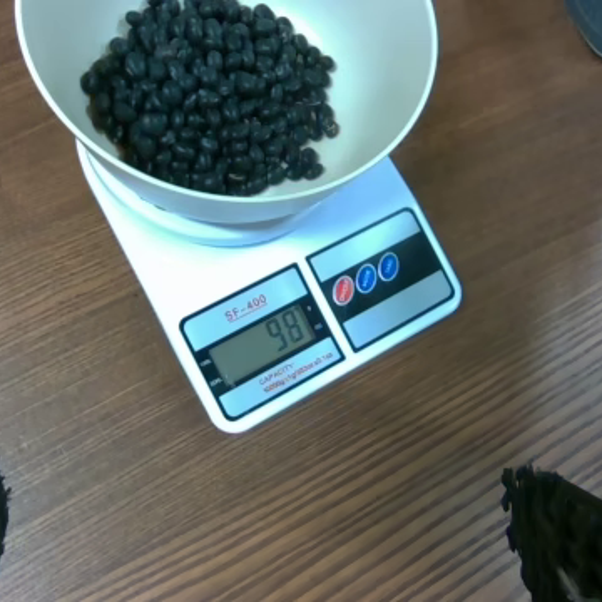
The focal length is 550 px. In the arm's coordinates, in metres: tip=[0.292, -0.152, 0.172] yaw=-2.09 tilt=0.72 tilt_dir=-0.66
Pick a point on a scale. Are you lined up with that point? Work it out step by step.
Scale: pixel (290, 298)
Where the gripper would land if lowered straight down: (224, 461)
Gap right in the image ~ 0.030 m
Gap up in the image ~ 0.081 m
Image right, in the arm's axes = (cos(yaw), sin(yaw)) = (cos(-2.09), sin(-2.09)) = (-0.496, -0.868)
Image up, in the arm's axes = (-sin(yaw), cos(yaw)) = (0.868, -0.496)
Move = gap right * image right + gap up * image up = 0.030 * (-0.496, -0.868) + 0.081 * (0.868, -0.496) = (0.055, -0.066) m
Target = tip + move = (0.292, -0.152) + (0.055, -0.066) = (0.347, -0.218) m
Distance to move = sqrt(0.055**2 + (-0.066)**2) = 0.086 m
Lined up (within 0.02 m)? 0.086 >= 0.02, so no
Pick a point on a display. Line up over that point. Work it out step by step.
Display: pixel (281, 333)
Where the gripper would land if lowered straight down: (224, 461)
Gap right in the image ~ 0.026 m
Gap up in the image ~ 0.063 m
Image right, in the arm's axes = (cos(yaw), sin(yaw)) = (cos(-2.09), sin(-2.09)) = (-0.496, -0.868)
Image up, in the arm's axes = (-sin(yaw), cos(yaw)) = (0.868, -0.496)
Move = gap right * image right + gap up * image up = 0.026 * (-0.496, -0.868) + 0.063 * (0.868, -0.496) = (0.042, -0.054) m
Target = tip + move = (0.292, -0.152) + (0.042, -0.054) = (0.334, -0.206) m
Distance to move = sqrt(0.042**2 + (-0.054)**2) = 0.068 m
Lined up already (within 0.02 m)? 0.068 >= 0.02, so no
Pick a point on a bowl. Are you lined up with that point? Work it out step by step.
Bowl: pixel (375, 34)
Where the gripper would land if lowered straight down: (224, 461)
Gap right in the image ~ 0.063 m
Gap up in the image ~ 0.200 m
Image right, in the arm's axes = (cos(yaw), sin(yaw)) = (cos(-2.09), sin(-2.09)) = (-0.496, -0.868)
Image up, in the arm's axes = (-sin(yaw), cos(yaw)) = (0.868, -0.496)
Move = gap right * image right + gap up * image up = 0.063 * (-0.496, -0.868) + 0.200 * (0.868, -0.496) = (0.142, -0.154) m
Target = tip + move = (0.292, -0.152) + (0.142, -0.154) = (0.434, -0.306) m
Distance to move = sqrt(0.142**2 + (-0.154)**2) = 0.209 m
Lined up (within 0.02 m)? 0.209 >= 0.02, so no
